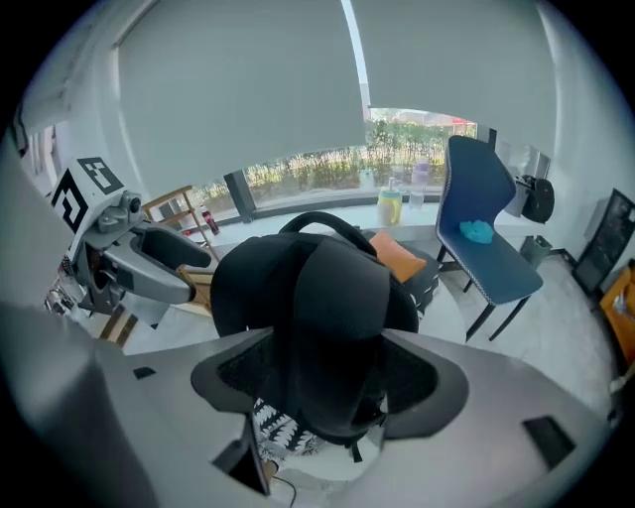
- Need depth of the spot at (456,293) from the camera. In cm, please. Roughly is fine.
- 69 centimeters.
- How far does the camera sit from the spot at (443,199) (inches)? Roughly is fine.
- 19 inches.
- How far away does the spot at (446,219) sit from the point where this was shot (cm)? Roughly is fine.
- 53 centimeters.
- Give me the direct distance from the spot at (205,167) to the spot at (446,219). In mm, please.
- 1386 millimeters.
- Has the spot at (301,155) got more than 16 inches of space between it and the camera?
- Yes.
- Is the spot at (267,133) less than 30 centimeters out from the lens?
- No.
